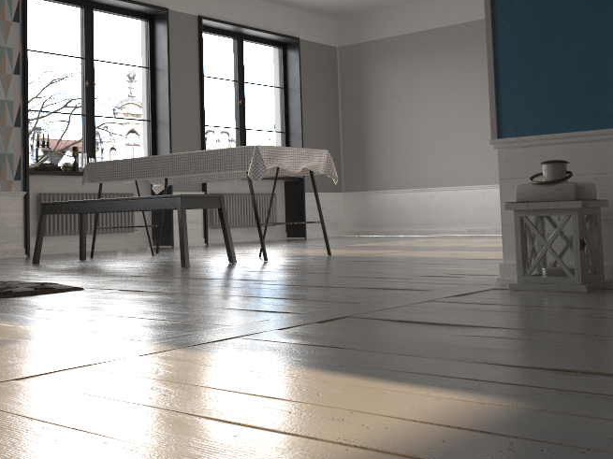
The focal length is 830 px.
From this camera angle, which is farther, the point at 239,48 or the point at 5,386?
the point at 239,48

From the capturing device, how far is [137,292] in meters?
3.50

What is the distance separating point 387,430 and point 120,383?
1.91 ft

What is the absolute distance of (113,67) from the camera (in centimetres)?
4677

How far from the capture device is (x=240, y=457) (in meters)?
1.07

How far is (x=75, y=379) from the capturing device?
1603 mm

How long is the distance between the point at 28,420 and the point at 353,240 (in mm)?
8176

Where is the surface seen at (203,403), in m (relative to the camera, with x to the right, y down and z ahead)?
(-0.17, 0.28, 1.37)

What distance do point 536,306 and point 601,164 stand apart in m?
0.92

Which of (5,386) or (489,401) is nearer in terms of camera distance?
(489,401)

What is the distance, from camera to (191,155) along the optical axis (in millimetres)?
5918

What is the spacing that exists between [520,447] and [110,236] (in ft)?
25.9

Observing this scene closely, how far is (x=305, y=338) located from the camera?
80.2 inches

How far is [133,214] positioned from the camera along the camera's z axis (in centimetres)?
875

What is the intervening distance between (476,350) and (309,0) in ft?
29.5

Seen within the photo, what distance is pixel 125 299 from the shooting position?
316 cm

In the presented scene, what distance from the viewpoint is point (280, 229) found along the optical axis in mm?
10807

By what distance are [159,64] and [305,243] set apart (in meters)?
2.53

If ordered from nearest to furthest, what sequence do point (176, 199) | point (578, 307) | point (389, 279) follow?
point (578, 307), point (389, 279), point (176, 199)

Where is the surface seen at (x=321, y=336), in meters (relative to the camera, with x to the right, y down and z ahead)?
(0.04, 0.26, 2.09)

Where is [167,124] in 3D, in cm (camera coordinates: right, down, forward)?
(-151, -114, 888)

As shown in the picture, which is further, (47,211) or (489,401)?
(47,211)

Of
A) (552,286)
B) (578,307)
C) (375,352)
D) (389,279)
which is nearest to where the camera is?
(375,352)
